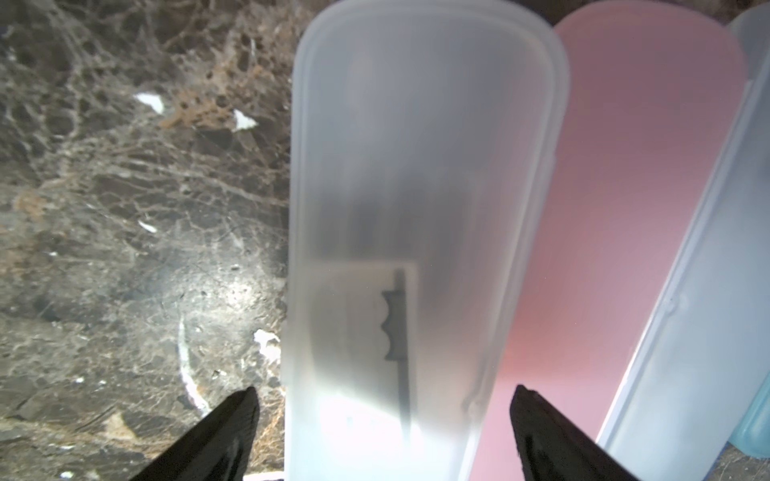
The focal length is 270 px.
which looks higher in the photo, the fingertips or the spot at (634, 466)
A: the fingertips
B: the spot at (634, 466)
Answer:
A
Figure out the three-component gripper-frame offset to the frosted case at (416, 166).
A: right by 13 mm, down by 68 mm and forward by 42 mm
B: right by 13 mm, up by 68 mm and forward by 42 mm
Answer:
B
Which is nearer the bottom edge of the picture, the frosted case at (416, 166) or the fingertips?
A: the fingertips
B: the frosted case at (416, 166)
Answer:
A
